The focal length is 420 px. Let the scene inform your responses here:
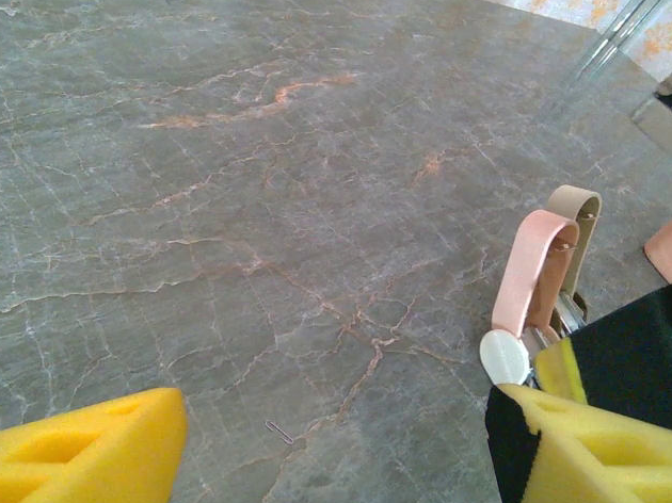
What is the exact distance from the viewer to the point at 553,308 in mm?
211

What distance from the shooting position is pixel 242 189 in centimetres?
22.0

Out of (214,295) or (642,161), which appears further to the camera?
(642,161)

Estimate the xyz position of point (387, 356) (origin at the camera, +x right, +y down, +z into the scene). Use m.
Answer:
(0.023, 0.047, 0.188)

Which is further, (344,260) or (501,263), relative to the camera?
(501,263)

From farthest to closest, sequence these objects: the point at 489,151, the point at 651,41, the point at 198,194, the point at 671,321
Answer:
the point at 651,41
the point at 489,151
the point at 198,194
the point at 671,321

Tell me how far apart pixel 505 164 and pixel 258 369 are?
0.848ft

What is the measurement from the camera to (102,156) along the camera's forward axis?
201 mm

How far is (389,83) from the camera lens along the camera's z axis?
0.35 metres

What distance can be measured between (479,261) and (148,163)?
0.623ft

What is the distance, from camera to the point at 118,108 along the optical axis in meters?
0.22

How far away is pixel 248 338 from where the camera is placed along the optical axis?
6.73 inches

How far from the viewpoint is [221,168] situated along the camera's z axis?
22.4cm

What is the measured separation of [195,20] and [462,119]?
222 mm

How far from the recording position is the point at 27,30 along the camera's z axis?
0.24m

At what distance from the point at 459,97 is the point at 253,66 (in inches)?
7.36

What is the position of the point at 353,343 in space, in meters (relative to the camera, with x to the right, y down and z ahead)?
(0.008, 0.041, 0.186)

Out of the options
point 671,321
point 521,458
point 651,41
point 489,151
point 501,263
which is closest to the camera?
point 521,458

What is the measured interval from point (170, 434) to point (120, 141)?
17.2 centimetres

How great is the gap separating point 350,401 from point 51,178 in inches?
6.42

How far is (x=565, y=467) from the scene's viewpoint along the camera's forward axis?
6.2 centimetres

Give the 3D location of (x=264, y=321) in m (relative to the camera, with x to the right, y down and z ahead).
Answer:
(-0.031, 0.030, 0.178)

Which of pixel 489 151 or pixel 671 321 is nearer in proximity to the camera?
pixel 671 321
